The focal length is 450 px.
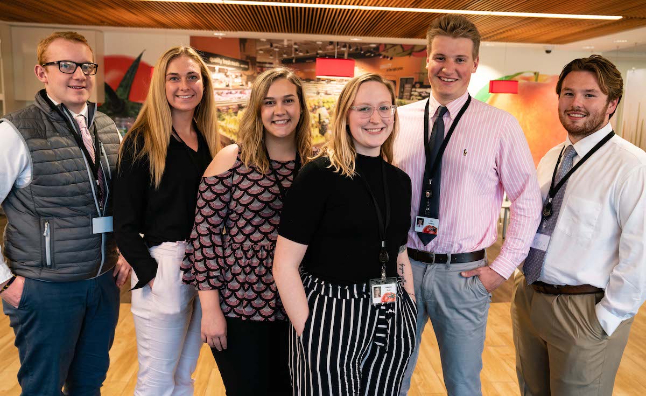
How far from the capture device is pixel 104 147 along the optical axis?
7.08 feet

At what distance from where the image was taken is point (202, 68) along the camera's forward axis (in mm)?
2100

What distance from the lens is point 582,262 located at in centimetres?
194

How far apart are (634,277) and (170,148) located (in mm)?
2026

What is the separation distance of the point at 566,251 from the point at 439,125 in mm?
800

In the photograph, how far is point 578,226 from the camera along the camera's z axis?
197 cm

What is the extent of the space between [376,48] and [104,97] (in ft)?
18.0

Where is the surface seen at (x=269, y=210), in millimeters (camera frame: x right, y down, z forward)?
(-205, 48, 1722)

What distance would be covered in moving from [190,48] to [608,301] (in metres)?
2.12

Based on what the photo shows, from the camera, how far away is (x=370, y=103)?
1523 millimetres

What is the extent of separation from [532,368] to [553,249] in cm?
65

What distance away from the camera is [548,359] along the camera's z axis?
2.20 m

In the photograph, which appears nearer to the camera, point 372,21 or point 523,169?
point 523,169

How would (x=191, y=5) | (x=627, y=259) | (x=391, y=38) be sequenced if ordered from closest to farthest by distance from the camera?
(x=627, y=259), (x=191, y=5), (x=391, y=38)

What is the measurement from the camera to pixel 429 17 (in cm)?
698

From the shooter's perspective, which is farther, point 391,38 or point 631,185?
point 391,38

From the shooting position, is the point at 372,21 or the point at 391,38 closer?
the point at 372,21

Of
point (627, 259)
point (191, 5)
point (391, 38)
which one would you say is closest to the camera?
point (627, 259)

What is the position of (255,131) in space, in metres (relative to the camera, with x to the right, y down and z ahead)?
(-0.26, -0.26, 1.75)

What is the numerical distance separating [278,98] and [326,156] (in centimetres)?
35

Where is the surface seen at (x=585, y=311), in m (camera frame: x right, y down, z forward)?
(1.14, 0.49, 1.94)

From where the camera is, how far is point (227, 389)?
1.79 m

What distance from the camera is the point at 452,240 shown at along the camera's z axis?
202 cm
